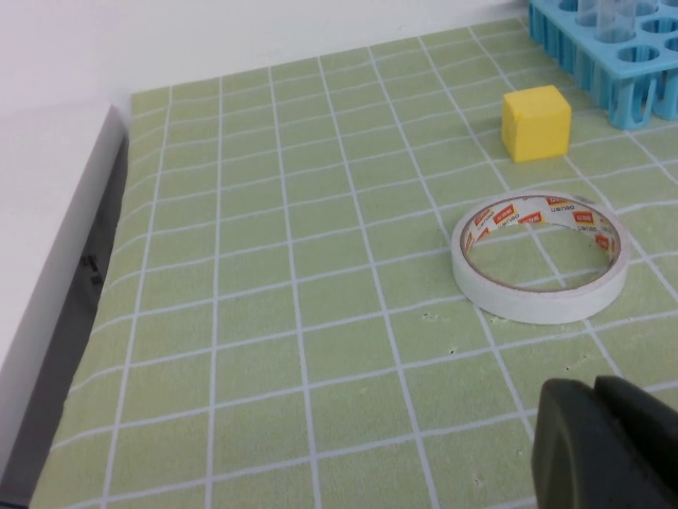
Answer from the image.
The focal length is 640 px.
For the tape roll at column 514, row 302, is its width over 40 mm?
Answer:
yes
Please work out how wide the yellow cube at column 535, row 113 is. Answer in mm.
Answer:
49
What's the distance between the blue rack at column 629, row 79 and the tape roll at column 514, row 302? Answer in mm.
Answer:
202
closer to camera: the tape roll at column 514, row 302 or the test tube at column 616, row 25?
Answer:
tape roll
